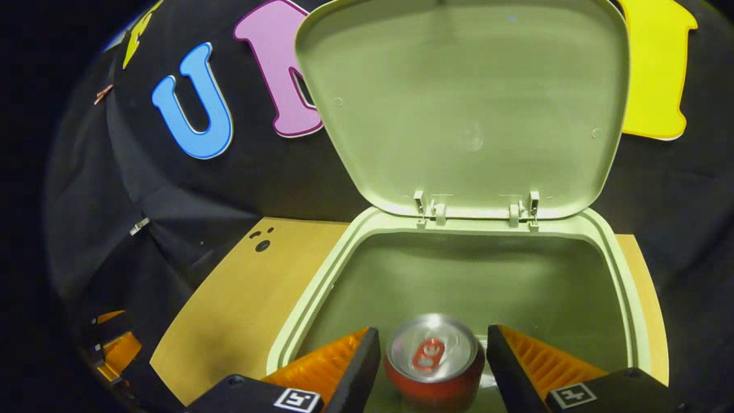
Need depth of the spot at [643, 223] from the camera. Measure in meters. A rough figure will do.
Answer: Roughly 0.29 m from the viewpoint.
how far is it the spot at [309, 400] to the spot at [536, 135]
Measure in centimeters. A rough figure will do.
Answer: That's roughly 19 cm.
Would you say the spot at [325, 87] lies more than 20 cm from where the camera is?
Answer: no
